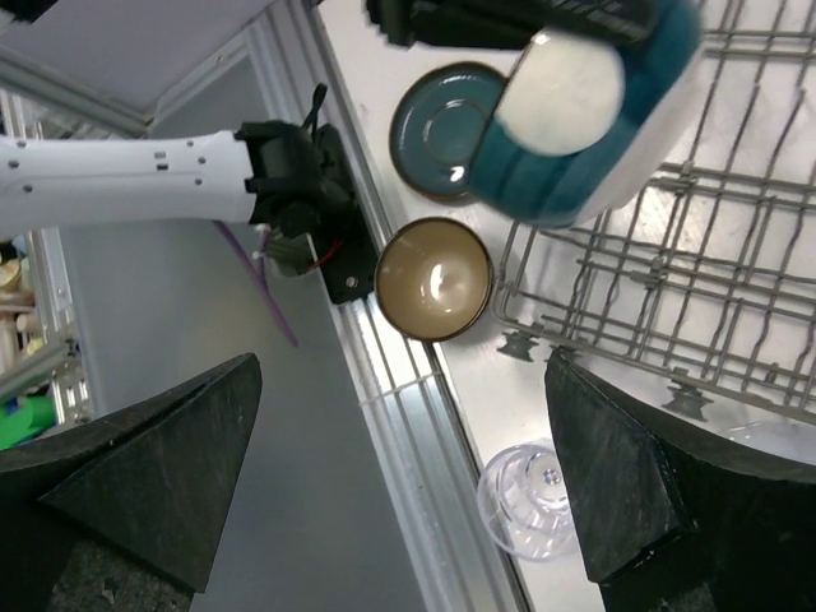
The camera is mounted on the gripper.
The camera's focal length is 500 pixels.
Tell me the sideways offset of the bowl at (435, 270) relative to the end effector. 1.9 cm to the right
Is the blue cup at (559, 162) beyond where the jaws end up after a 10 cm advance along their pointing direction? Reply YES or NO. NO
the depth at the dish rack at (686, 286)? 41.0 cm
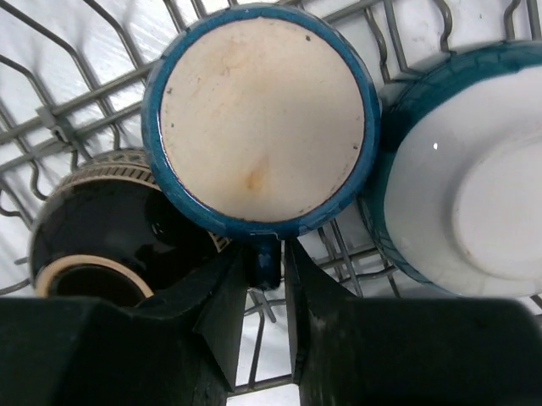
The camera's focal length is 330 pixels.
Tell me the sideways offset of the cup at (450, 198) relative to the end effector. 6.5 cm to the right
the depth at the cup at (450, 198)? 11.5 cm
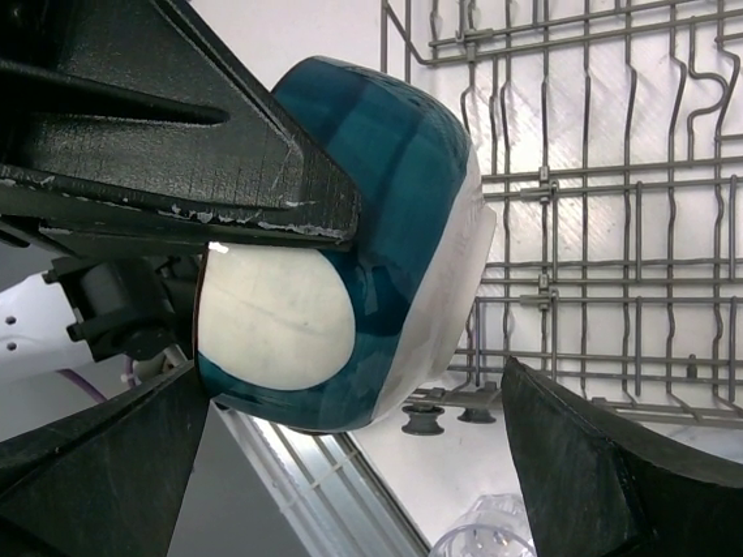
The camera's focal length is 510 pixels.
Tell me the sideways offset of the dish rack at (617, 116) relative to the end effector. 18.7 cm to the right
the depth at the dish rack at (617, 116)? 38.2 cm
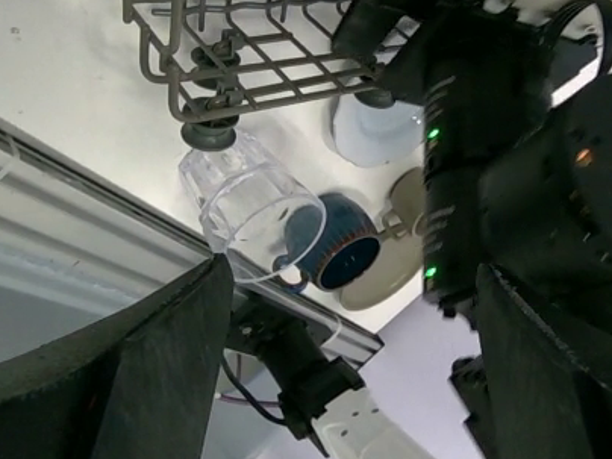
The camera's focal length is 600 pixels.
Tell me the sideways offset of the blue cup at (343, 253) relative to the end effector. 3.1 cm to the left
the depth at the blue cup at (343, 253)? 58.7 cm
